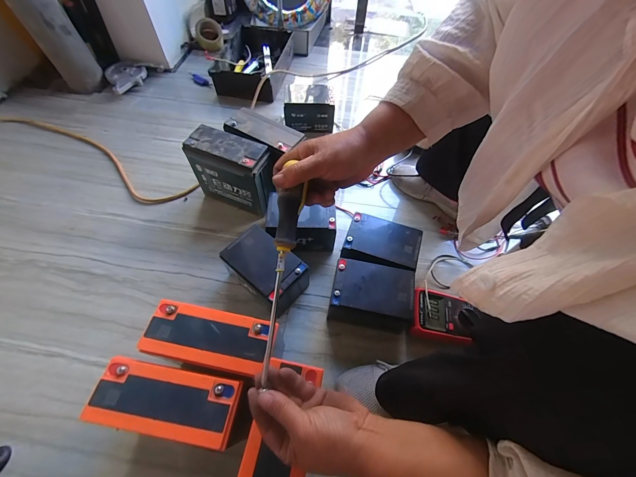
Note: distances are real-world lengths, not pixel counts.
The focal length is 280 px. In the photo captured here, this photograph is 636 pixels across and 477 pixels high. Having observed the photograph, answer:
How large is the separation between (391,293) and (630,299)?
16.15 inches

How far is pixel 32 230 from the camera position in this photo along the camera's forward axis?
684 millimetres

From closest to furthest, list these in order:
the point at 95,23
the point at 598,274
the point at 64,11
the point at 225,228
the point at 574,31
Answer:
the point at 598,274 < the point at 574,31 < the point at 225,228 < the point at 64,11 < the point at 95,23

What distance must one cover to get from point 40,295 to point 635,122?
35.97 inches

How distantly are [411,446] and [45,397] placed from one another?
0.637 m

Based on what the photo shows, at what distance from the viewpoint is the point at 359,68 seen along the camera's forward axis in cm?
116.4

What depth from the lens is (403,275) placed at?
0.549 metres

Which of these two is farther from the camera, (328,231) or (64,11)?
(64,11)

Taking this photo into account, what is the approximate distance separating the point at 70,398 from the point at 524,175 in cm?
75.6

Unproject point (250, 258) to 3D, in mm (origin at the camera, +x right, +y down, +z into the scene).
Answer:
(-134, 40, 552)

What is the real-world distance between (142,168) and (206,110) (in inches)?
12.38

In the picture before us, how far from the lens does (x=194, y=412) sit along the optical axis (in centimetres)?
35.3

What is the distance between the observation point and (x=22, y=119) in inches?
35.41

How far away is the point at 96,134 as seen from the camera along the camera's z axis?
2.892ft

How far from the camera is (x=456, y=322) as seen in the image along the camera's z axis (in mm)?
565

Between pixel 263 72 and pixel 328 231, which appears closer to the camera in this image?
pixel 328 231

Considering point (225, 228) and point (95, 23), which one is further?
point (95, 23)

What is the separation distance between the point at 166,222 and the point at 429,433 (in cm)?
70.9

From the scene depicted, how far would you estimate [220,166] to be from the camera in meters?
0.620

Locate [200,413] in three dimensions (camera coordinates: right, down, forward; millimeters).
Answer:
(-150, 222, 353)

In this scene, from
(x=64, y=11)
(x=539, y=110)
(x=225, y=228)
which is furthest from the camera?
(x=64, y=11)

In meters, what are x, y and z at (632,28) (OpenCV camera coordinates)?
(0.158, -0.106, 0.139)

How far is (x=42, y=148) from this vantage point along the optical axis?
0.837 metres
